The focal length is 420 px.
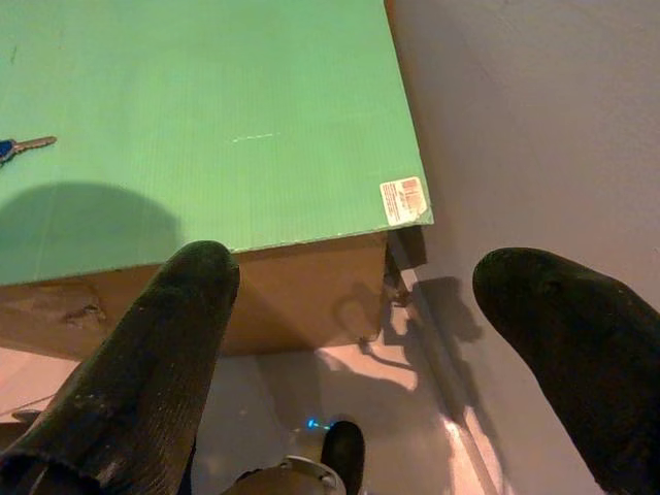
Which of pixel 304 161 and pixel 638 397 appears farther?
pixel 304 161

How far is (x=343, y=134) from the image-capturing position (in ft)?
0.85

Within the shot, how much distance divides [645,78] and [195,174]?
0.772 feet

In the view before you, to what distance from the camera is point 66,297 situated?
11.37 inches

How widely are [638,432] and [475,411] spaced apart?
592mm

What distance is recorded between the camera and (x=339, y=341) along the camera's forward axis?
25.82 inches

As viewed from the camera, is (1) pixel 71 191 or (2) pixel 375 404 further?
(2) pixel 375 404

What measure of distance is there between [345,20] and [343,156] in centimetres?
11.2

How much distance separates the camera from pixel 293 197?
0.812 ft

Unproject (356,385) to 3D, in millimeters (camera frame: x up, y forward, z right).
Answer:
(-232, 683, 42)

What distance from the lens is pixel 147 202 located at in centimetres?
25.8

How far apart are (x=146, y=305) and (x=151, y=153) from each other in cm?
23.1

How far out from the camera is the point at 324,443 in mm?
651

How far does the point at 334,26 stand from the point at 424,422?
588 millimetres

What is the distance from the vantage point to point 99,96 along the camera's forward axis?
0.29 m

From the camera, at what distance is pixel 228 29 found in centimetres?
30.4

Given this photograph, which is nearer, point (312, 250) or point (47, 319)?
point (312, 250)

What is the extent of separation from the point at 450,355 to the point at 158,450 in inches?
23.82

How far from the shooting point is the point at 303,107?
0.880 feet

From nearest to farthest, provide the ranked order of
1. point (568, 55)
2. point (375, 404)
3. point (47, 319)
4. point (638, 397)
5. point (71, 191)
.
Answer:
point (638, 397), point (568, 55), point (71, 191), point (47, 319), point (375, 404)

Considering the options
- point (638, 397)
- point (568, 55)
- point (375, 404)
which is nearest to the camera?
point (638, 397)

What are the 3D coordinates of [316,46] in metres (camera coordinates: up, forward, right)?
(0.135, 0.287, -0.010)

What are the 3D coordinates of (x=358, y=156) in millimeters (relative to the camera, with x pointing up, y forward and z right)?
(52, 252, 17)
